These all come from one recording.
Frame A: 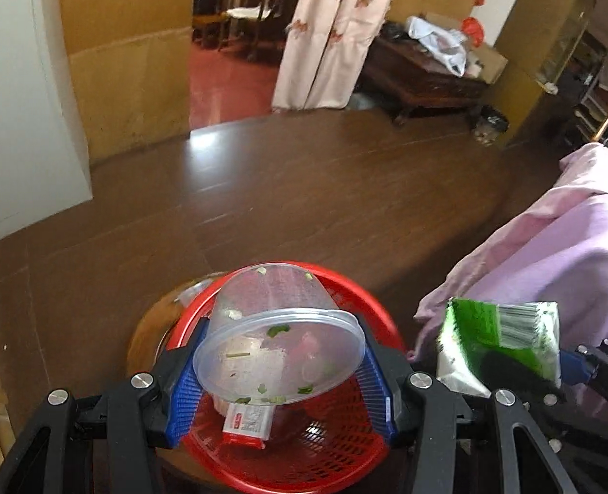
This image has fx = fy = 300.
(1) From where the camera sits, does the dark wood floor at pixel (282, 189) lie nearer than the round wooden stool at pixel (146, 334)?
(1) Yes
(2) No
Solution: 2
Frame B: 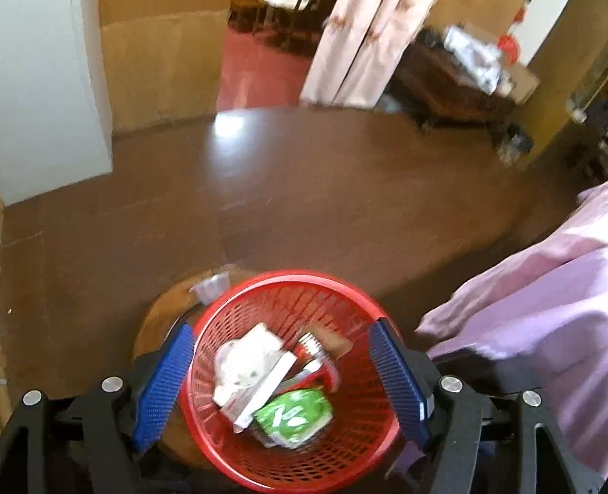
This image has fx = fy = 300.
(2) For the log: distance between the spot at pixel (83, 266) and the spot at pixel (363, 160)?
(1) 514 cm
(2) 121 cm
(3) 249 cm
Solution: 2
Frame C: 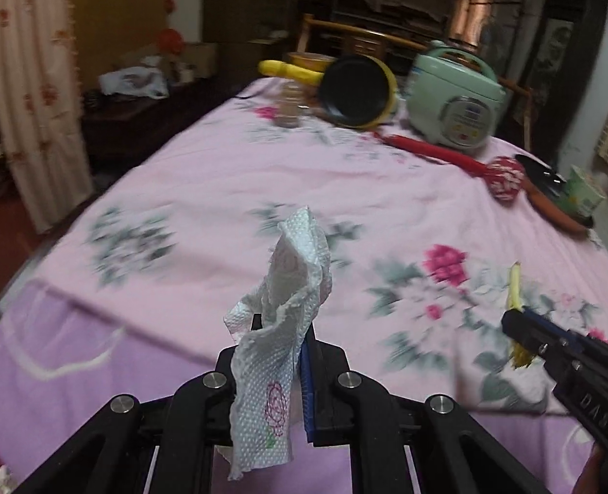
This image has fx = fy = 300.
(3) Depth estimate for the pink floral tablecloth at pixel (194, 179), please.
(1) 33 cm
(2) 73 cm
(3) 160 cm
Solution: 1
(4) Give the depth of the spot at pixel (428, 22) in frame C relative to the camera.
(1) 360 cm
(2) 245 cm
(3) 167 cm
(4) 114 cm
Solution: 1
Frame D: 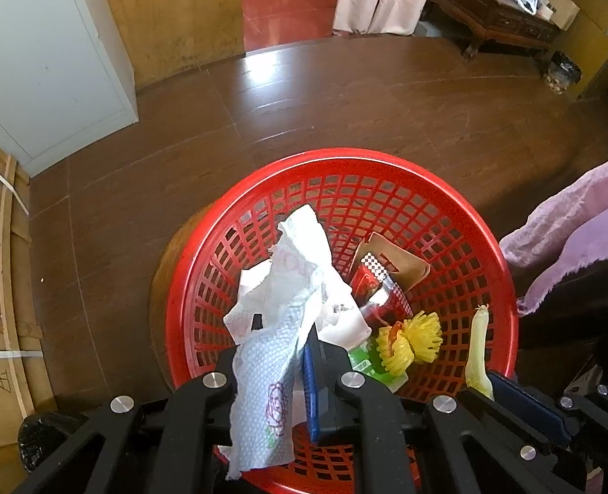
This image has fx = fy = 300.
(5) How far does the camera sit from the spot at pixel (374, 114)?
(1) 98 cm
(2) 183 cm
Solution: 1
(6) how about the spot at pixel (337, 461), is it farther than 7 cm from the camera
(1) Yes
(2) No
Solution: 1
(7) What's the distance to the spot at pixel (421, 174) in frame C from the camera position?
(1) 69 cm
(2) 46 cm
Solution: 2
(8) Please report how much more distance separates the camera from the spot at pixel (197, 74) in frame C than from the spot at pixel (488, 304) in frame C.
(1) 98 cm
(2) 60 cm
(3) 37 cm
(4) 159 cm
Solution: 4
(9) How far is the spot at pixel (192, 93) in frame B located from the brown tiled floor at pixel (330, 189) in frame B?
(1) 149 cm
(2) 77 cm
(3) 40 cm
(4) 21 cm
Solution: 2
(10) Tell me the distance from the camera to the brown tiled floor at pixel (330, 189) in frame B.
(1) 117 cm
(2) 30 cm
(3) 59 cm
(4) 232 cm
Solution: 1
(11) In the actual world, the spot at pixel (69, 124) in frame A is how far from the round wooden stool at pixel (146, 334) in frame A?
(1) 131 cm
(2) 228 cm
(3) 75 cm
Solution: 3
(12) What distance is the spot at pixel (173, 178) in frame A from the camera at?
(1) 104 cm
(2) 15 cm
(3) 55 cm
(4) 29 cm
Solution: 1
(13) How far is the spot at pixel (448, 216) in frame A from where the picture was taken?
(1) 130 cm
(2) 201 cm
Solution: 1
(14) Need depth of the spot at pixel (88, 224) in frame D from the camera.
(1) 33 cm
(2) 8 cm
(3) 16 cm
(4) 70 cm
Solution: 4
